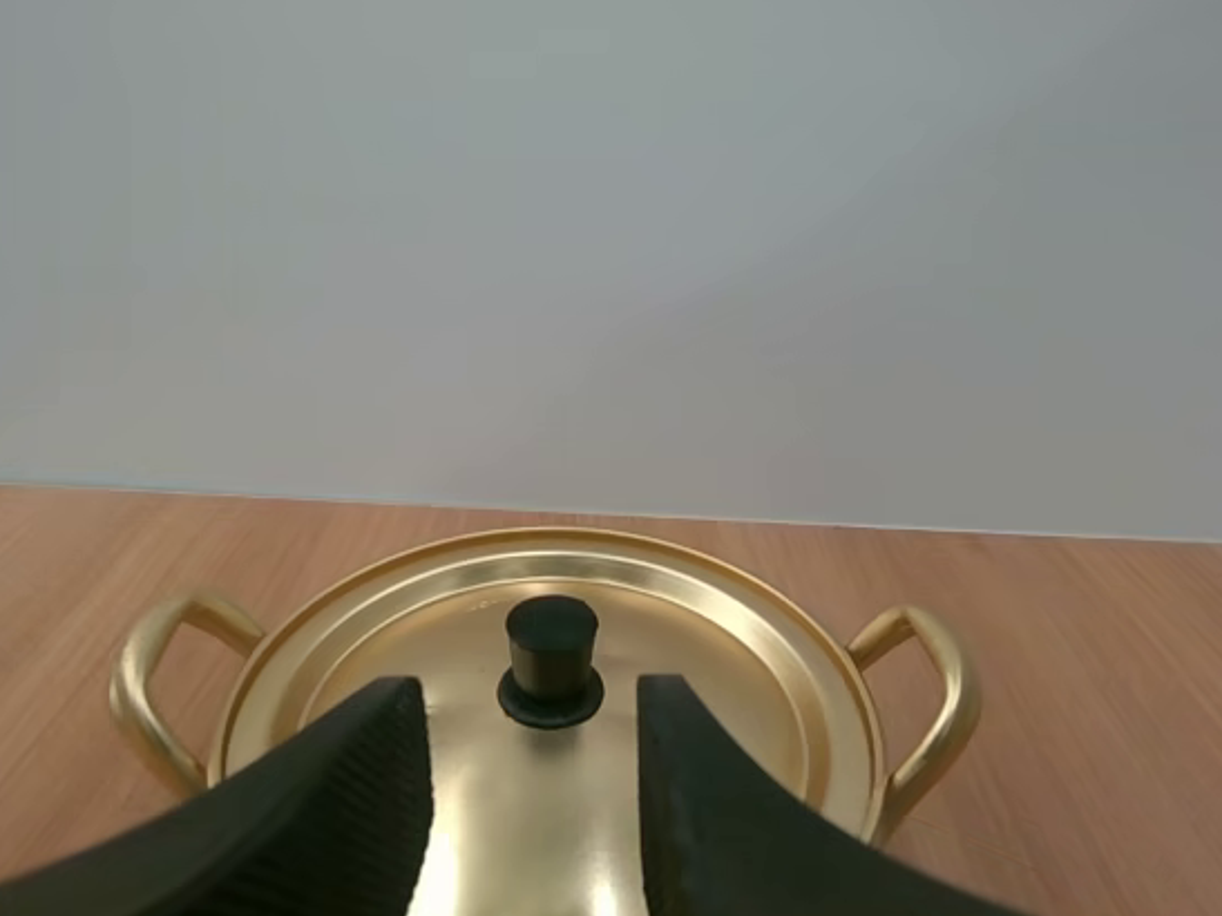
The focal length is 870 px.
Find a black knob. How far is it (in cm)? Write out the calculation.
Location: (552, 689)
Opposite edges: (550, 595), (550, 727)
Apparent span = 727 - 595 = 132 px
True span ≈ 3.2 cm
Depth = focal length * true span / apparent span = 870 * 3.2 / 132 = 21.1 cm
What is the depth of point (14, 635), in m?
0.343
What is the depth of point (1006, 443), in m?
0.432
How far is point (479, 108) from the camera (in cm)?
35.2
